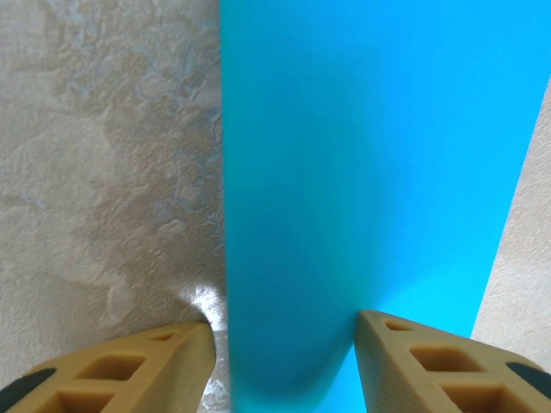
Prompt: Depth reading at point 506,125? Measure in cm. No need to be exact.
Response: Its depth is about 9 centimeters.

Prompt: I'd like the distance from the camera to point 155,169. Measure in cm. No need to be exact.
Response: Maybe 7 centimeters.

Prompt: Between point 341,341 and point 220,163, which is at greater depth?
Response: My answer is point 341,341.

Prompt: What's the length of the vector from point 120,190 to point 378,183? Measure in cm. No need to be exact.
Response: My estimate is 6 centimeters.

